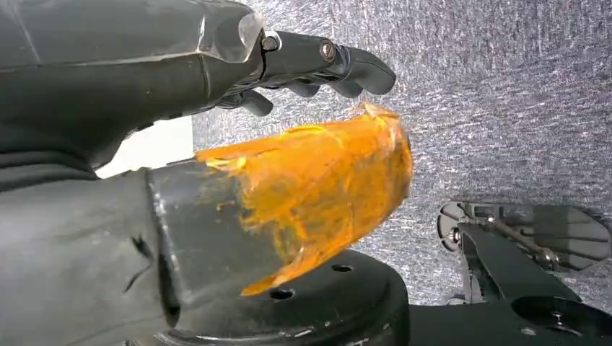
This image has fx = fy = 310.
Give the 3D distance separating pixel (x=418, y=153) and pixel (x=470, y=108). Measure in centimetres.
11.6 centimetres

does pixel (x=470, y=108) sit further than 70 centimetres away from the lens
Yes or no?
no

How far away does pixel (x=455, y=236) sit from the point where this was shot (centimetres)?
Close to 47.6 centimetres.

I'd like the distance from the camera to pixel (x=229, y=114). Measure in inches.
It's roughly 41.5 inches from the lens.

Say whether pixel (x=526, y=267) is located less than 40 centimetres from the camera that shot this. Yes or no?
yes

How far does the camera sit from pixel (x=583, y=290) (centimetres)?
Depth: 42.2 centimetres.

